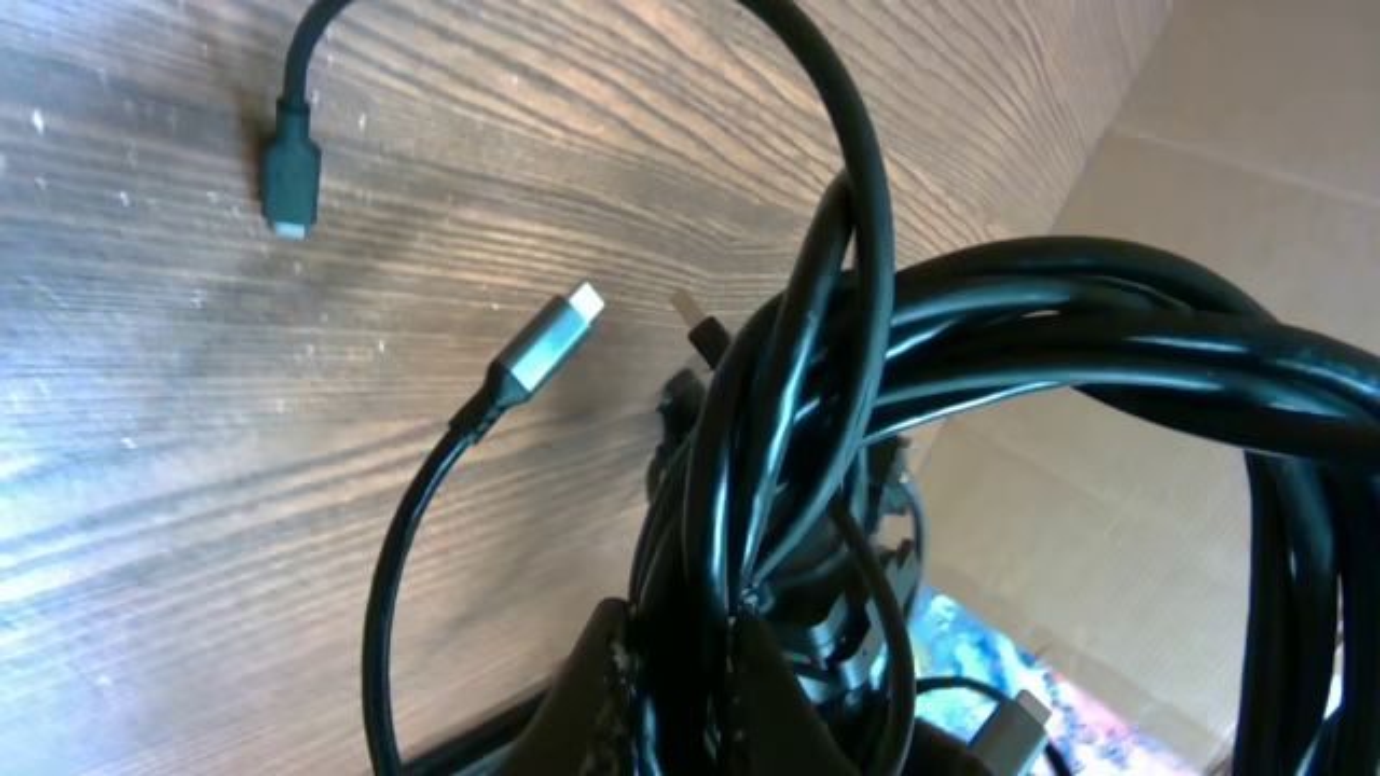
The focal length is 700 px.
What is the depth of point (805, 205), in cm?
37.7
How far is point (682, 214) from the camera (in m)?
0.303
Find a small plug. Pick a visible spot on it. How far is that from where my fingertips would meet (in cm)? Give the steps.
Where the fingertips would meet: at (685, 637), depth: about 9.5 cm
Small plug: at (290, 175), depth: about 17.2 cm
Forward = object depth - fingertip depth = 17.2 - 9.5 = 7.7 cm
Right of the fingertips: about -9.8 cm
Down from the fingertips: about -8.6 cm
Distance = sqrt(forward^2 + right^2 + down^2) = sqrt(7.7^2 + (-9.8)^2 + (-8.6)^2) = 15.1 cm
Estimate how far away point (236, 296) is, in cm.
18.1
